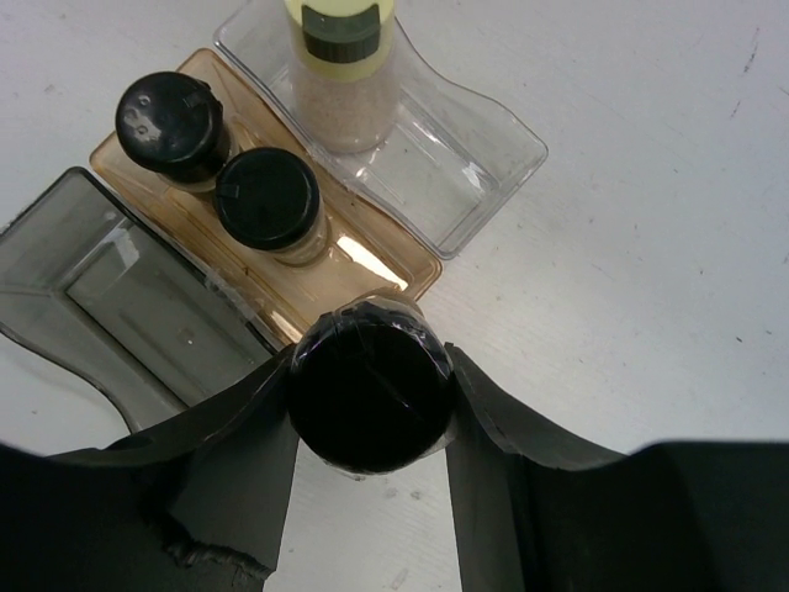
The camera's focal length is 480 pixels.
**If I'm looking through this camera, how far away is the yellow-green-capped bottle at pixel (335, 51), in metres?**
The range from the camera to the yellow-green-capped bottle at pixel (335, 51) is 0.197 metres.

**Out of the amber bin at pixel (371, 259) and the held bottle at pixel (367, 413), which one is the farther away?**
Between the amber bin at pixel (371, 259) and the held bottle at pixel (367, 413), the one lying at greater depth is the amber bin.

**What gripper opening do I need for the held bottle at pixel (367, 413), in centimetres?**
The span of the held bottle at pixel (367, 413) from edge to edge is 4.3 centimetres.

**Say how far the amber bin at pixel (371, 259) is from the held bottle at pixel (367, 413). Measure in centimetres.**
The vector from the amber bin at pixel (371, 259) to the held bottle at pixel (367, 413) has a length of 18.7 centimetres.

